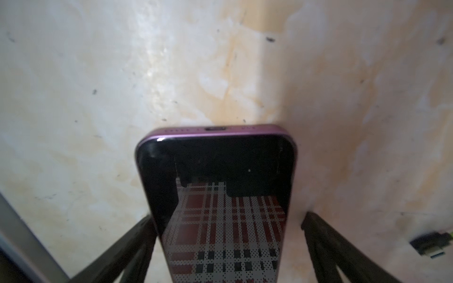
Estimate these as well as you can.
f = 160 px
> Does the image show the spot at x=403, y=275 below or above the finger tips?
below
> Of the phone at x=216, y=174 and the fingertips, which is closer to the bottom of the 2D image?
the fingertips
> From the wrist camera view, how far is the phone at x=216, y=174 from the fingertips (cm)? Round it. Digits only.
4
